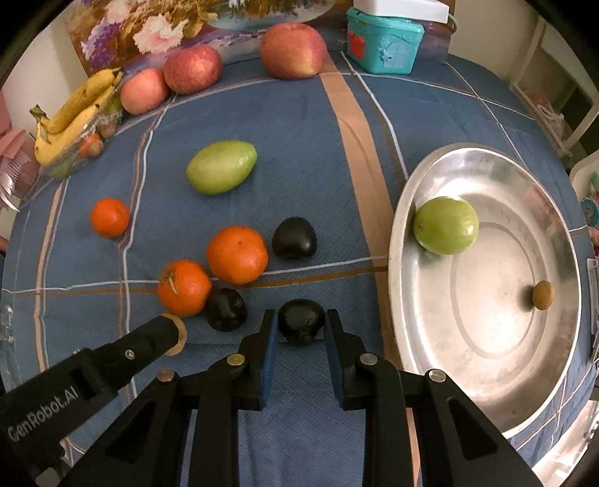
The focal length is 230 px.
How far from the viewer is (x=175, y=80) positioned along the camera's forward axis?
0.614 ft

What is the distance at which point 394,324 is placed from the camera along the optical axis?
0.341 ft

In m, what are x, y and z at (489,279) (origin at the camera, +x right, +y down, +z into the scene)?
(0.149, 0.017, 0.134)

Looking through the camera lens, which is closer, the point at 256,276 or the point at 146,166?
the point at 256,276

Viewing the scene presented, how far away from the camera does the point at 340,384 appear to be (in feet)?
0.23

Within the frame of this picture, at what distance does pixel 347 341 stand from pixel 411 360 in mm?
39

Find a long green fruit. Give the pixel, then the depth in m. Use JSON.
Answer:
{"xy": [222, 167], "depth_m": 0.142}

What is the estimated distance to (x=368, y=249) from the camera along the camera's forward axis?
146 millimetres

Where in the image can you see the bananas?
[71, 116]

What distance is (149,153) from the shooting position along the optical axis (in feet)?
0.61

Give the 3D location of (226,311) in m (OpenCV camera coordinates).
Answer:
(-0.041, 0.031, 0.126)

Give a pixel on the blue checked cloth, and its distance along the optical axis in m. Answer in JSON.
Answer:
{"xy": [300, 157], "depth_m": 0.165}

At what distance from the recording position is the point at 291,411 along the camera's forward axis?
0.12 m

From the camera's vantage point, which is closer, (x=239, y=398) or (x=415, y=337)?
(x=239, y=398)

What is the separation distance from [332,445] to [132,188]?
27.7 cm

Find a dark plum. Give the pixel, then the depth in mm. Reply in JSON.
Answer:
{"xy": [301, 327], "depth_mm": 117}

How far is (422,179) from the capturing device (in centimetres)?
12.5

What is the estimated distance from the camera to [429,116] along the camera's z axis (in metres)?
0.17

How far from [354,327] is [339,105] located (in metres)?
0.19

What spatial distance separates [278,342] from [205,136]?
0.19 meters

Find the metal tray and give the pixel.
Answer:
(408,300)

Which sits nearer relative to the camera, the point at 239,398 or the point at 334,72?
the point at 239,398
